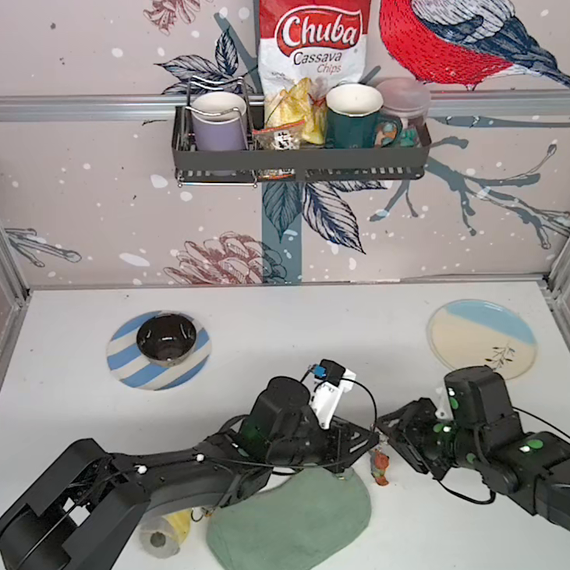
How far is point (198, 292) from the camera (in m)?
1.246
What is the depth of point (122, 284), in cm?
126.1
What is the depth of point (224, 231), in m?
1.203
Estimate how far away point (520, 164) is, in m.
1.098
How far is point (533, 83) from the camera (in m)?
0.959
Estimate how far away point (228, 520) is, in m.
0.867
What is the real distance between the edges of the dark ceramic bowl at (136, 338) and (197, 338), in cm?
11.6
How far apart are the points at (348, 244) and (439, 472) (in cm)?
60.3
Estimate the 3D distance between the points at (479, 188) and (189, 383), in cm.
69.5
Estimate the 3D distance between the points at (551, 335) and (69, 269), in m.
1.025
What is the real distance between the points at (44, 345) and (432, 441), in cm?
78.6
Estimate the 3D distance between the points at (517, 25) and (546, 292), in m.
0.583
